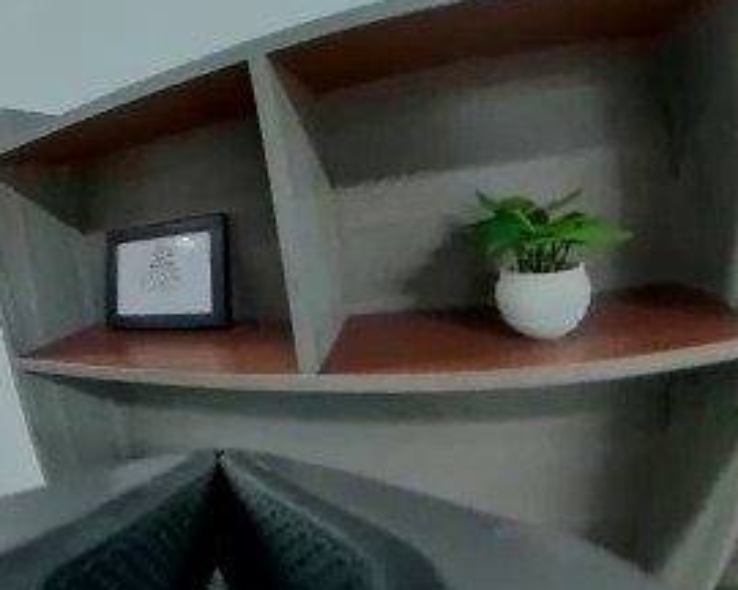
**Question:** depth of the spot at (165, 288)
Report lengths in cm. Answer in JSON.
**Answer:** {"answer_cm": 38.5}

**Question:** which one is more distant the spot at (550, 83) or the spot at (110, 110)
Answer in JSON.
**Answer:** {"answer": "spot at (550, 83)"}

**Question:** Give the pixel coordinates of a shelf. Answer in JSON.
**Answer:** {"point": [545, 356]}

